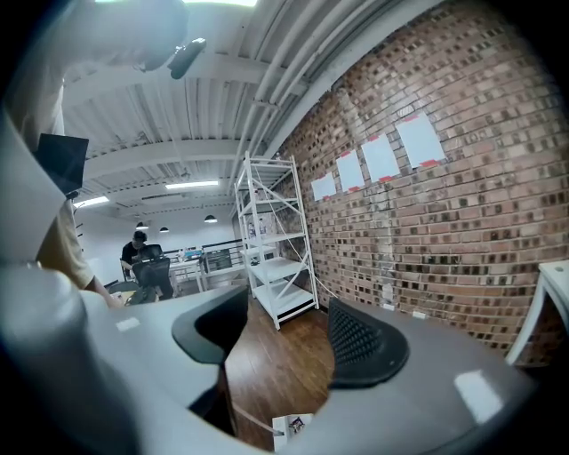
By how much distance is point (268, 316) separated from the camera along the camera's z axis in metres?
1.52

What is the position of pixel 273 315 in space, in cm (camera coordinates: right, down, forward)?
(-13.2, 100.2, 127.7)

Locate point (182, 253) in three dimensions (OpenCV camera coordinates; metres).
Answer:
(-2.240, 0.670, 2.475)

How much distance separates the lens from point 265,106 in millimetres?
1240

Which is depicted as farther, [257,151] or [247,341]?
[257,151]

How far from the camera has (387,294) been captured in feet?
2.59

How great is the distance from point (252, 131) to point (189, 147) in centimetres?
117.1

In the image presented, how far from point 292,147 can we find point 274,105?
22.26 inches

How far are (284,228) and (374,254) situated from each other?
4.629 feet

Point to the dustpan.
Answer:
(289, 426)

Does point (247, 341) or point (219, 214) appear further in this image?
point (219, 214)

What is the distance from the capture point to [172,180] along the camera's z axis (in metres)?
3.10

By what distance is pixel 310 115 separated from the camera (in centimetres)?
121.4

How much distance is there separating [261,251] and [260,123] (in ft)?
5.33

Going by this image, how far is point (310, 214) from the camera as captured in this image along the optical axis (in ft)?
4.90

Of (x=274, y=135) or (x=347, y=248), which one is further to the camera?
(x=274, y=135)

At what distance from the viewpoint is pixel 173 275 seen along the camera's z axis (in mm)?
2385

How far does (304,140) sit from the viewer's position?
1.39 metres
